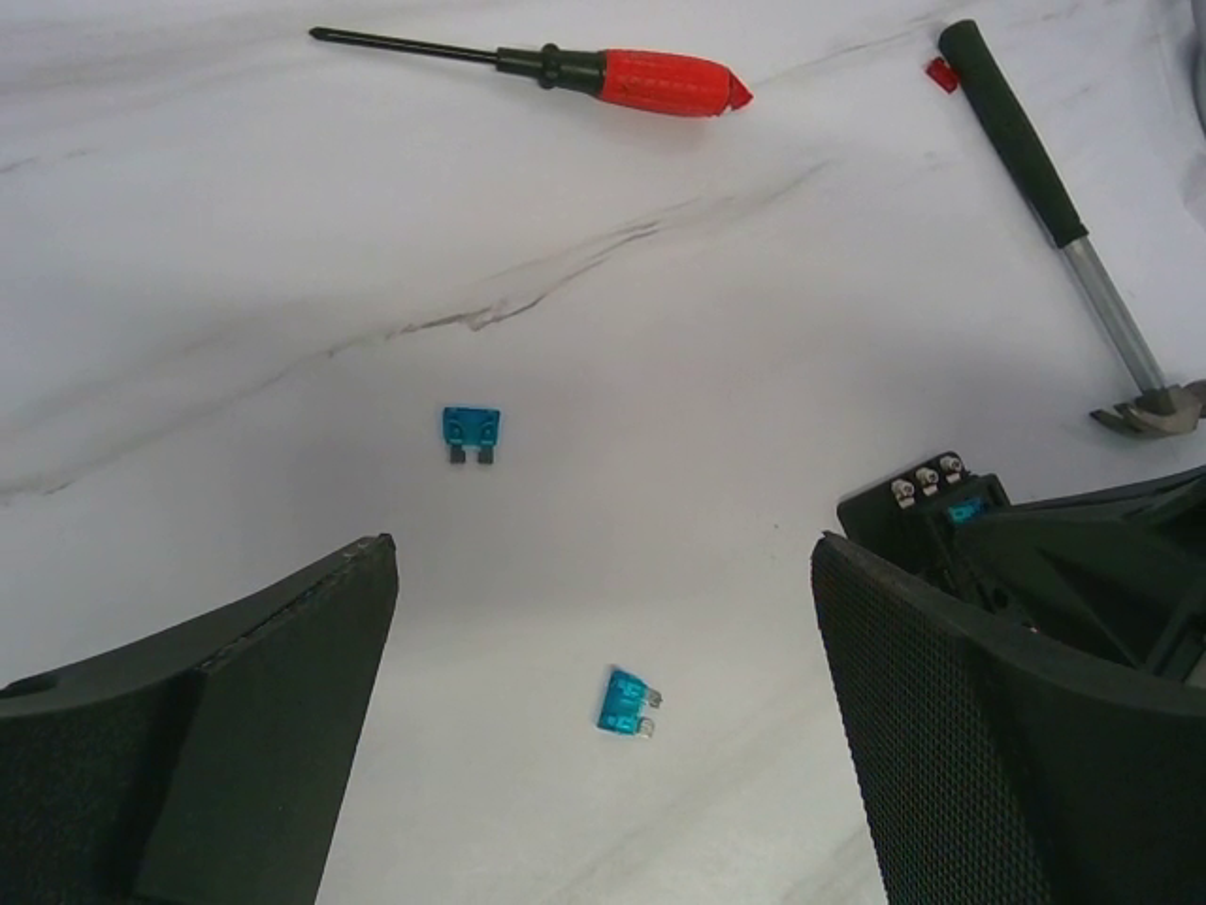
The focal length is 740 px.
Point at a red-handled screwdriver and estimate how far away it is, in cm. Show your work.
Position in the image: (660, 83)
Endpoints: (309, 32), (750, 95)
Span in the image = sqrt((750 - 309)^2 + (95 - 32)^2) = 445 px
Physical span: about 18.6 cm
Distance = focal length * physical span / span in the image = 740 * 18.6 / 445 = 30.9 cm
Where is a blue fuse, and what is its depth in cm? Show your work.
Position in the image: (626, 698)
Endpoints: (623, 735), (638, 678)
Span in the image = sqrt((638 - 623)^2 + (735 - 678)^2) = 59 px
Physical span: about 1.8 cm
Distance = focal length * physical span / span in the image = 740 * 1.8 / 59 = 22.6 cm
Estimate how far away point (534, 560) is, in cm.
24.4
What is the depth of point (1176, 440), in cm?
38.0
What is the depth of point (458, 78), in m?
0.285
